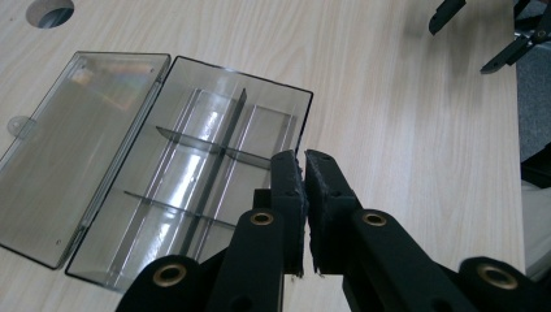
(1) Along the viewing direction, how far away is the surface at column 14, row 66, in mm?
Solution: About 285 mm.
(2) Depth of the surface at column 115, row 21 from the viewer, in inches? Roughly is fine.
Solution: About 12 in.
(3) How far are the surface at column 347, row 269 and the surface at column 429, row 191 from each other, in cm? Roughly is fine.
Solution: About 22 cm.
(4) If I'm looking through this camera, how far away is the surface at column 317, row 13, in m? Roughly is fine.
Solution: About 0.33 m.
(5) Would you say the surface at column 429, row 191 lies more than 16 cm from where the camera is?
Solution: Yes.
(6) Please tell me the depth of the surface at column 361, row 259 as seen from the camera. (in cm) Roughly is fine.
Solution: About 7 cm.
